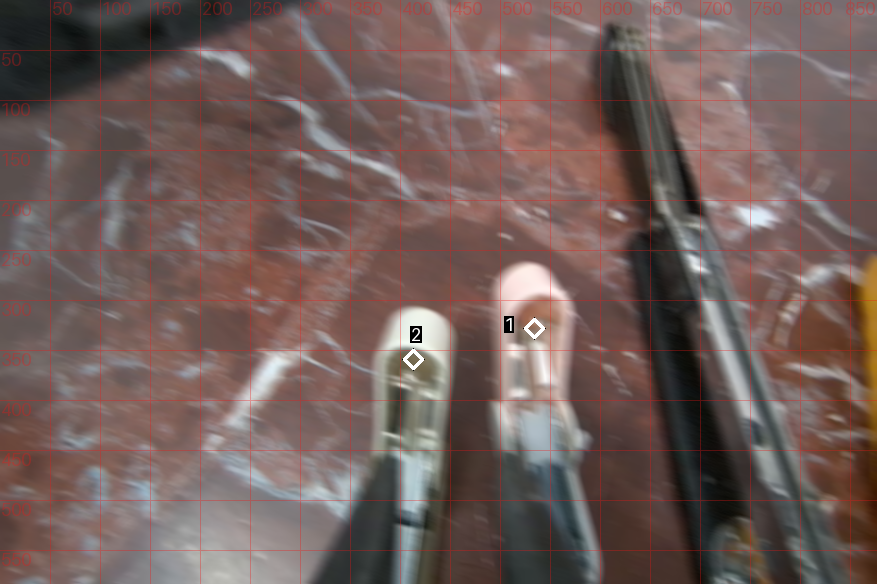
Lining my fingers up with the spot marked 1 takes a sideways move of 3 cm right.
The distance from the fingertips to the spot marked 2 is 3 cm.
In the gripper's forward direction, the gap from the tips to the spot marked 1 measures 5 cm.
